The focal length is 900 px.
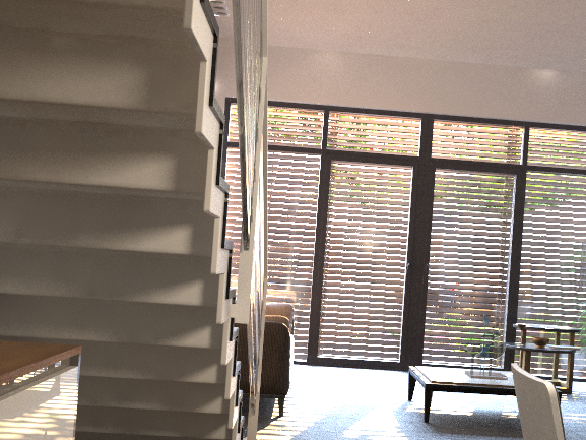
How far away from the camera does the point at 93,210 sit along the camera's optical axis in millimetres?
2788

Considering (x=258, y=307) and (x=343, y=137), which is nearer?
(x=258, y=307)

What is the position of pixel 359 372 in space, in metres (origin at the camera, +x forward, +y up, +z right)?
(9.59, -1.64, 0.71)

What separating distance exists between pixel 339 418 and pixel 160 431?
2.65m

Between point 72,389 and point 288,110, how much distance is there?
26.7 ft

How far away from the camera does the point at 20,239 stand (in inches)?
110

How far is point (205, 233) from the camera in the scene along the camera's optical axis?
278cm

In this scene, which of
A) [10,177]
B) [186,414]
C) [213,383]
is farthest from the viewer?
[186,414]

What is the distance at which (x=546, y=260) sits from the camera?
10.1m

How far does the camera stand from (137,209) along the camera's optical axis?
9.14 feet

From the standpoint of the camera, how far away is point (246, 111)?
108 inches

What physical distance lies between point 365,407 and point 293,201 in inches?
137

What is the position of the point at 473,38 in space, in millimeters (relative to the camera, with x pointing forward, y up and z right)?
(8674, 1762, 1753)

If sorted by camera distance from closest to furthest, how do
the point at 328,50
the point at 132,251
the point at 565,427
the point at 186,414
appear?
the point at 132,251
the point at 186,414
the point at 565,427
the point at 328,50

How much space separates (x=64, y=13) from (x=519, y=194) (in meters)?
8.58

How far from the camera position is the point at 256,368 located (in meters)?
4.55

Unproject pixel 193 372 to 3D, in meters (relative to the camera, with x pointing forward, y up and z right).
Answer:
(3.64, -0.61, -0.40)

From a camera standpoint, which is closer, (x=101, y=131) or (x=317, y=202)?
(x=101, y=131)

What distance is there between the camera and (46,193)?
2.79 m

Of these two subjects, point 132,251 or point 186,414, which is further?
point 186,414

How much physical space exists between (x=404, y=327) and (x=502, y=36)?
3393 mm

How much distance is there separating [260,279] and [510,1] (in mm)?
4226

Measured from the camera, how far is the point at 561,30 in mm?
8157
